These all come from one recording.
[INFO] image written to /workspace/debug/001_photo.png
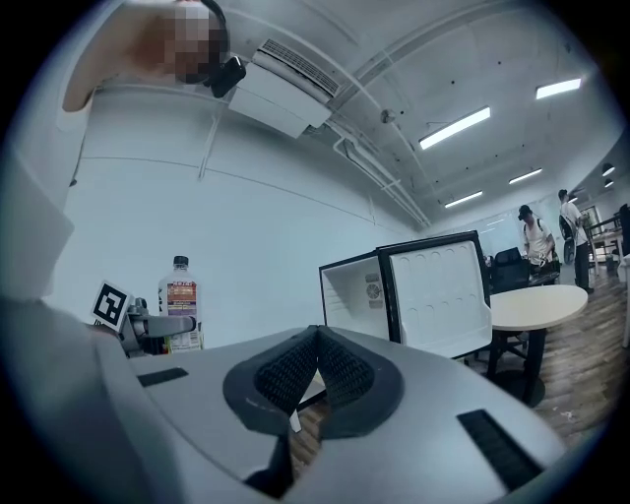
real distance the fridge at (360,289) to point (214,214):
118.1cm.
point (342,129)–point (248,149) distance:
115.8cm.
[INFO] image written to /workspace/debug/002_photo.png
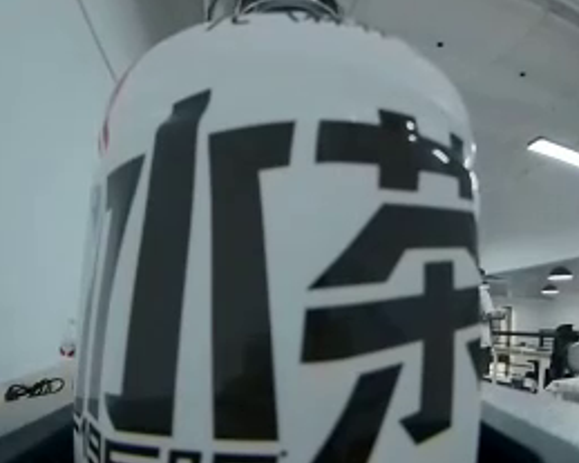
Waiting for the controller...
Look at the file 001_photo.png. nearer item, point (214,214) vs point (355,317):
Point (355,317).
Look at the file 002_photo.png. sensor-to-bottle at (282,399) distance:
6.3cm.
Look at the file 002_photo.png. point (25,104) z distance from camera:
89.9cm.
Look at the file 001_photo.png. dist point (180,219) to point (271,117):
129.6cm.
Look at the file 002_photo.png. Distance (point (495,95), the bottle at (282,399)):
403.0cm.
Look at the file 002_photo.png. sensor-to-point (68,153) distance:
123.2cm.
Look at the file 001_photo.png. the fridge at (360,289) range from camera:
85.2cm.
